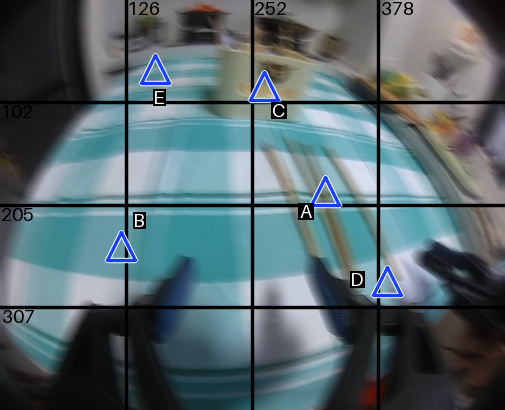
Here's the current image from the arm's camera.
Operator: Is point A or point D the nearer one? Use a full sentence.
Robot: In the depth comparison of point A and point D, the closer one is point D.
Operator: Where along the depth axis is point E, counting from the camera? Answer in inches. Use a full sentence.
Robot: The range from the camera to point E is 18.7 inches.
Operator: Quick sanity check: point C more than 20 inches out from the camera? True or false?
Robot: false
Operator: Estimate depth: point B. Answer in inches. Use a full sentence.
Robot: Point B is at a depth of 6.2 inches.
